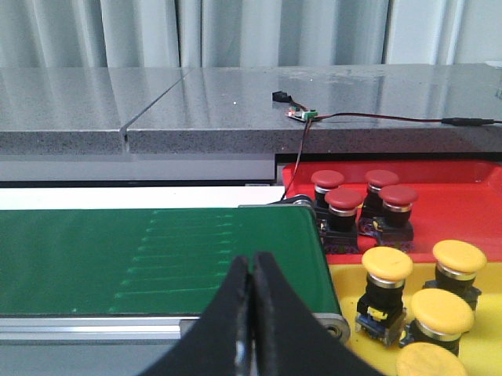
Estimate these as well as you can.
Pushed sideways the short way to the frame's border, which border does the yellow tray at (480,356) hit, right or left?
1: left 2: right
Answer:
2
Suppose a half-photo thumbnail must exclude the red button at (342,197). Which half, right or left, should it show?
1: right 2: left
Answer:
2
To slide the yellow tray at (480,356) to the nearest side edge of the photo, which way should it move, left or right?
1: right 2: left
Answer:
1
